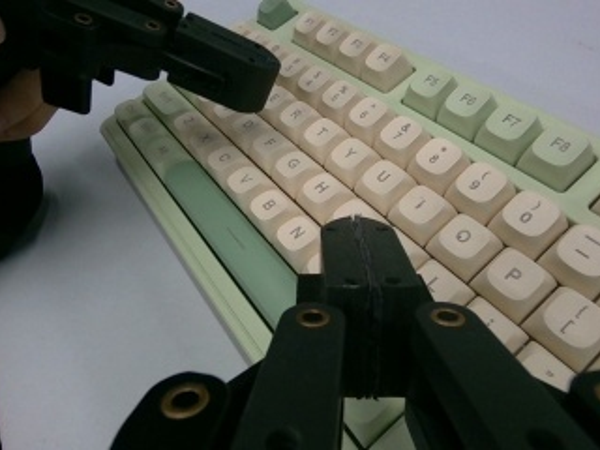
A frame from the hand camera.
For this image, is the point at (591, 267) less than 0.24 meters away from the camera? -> Yep.
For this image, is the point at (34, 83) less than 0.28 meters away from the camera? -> Yep.
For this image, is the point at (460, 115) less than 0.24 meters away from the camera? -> Yep.
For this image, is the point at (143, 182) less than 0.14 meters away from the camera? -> Nope.
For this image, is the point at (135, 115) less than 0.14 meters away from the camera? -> Nope.
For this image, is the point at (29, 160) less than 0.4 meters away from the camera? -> Yep.
